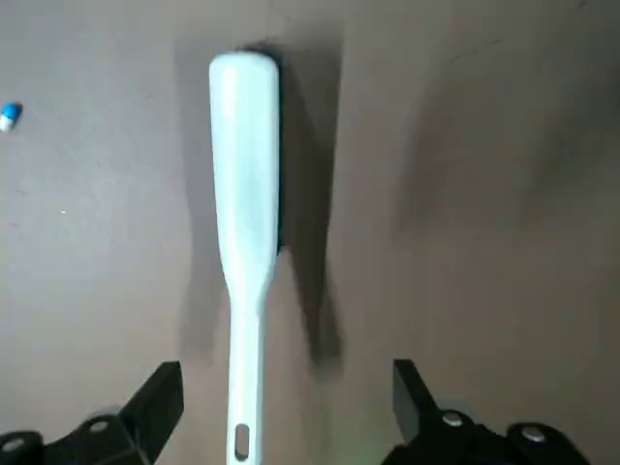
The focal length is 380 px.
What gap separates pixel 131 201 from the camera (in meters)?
0.287

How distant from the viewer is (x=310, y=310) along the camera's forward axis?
1.036 feet

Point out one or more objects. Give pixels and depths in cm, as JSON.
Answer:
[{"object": "brush", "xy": [243, 193], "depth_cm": 22.8}]

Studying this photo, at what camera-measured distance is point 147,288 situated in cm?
31.3

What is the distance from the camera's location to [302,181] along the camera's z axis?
277mm

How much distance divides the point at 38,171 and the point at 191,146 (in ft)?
0.396

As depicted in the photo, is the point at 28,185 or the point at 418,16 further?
the point at 28,185

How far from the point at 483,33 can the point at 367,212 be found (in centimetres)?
13.9

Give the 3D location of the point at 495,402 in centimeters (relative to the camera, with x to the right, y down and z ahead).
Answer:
(17.1, 15.6, 34.5)

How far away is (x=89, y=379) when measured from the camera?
349 millimetres

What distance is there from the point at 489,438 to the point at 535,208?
0.230 metres

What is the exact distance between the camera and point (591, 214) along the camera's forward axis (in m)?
0.278

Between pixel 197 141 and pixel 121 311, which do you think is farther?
pixel 121 311

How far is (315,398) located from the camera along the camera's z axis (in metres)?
0.349

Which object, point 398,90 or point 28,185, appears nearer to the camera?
point 398,90

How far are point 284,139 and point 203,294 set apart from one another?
0.146 meters

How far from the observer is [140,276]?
1.016 ft

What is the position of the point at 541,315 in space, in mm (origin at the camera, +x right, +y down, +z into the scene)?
(192, 68, 311)
